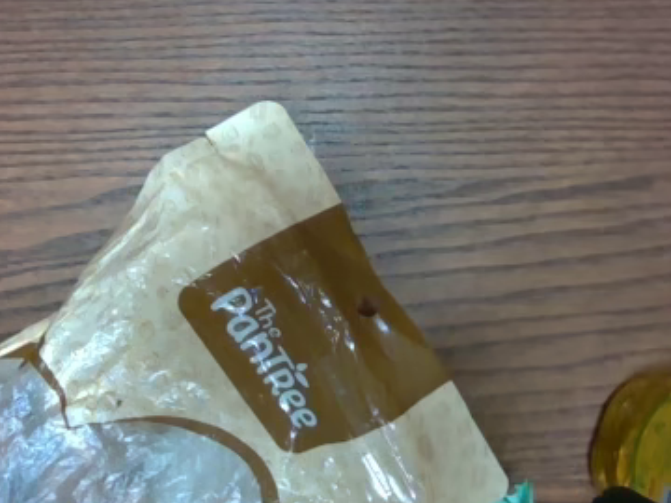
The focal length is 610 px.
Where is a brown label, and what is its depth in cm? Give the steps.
Pixel: (302, 326)
Opposite edges: (254, 247), (369, 430)
Apparent span = √((369 - 254)² + (430 - 247)²) = 216 px
True span ≈ 7.0 cm
Distance = focal length × true span / apparent span = 610 × 7.0 / 216 = 19.8 cm
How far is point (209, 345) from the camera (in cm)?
19.4
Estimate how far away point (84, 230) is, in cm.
22.4
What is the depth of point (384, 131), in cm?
22.2
